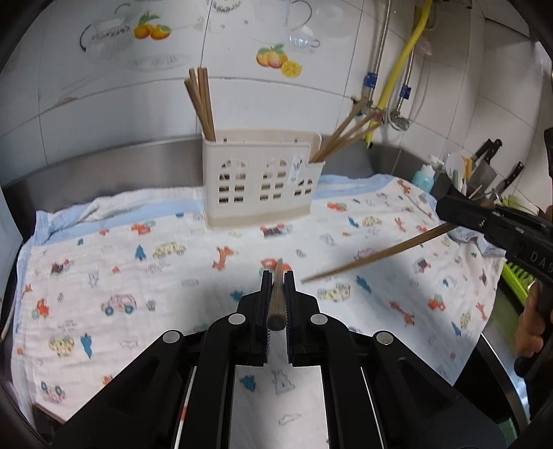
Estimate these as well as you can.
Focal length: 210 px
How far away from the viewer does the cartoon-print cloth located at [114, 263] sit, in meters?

0.233m

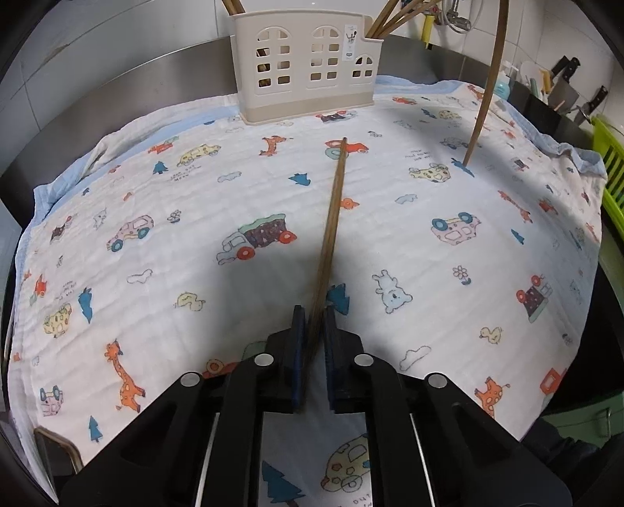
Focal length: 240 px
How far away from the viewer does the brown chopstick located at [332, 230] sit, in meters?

0.162m

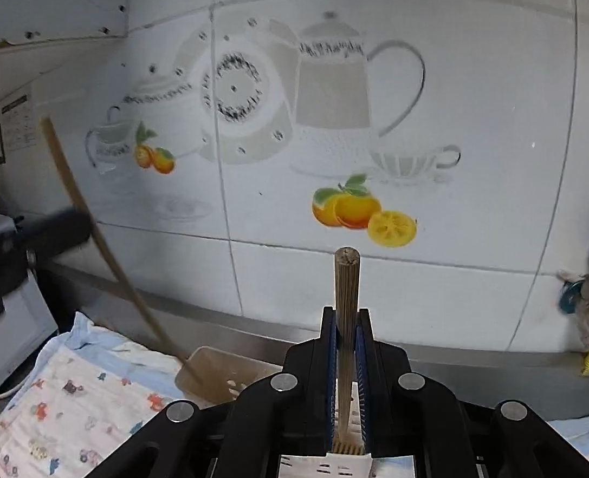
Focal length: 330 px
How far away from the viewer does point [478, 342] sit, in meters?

0.326m

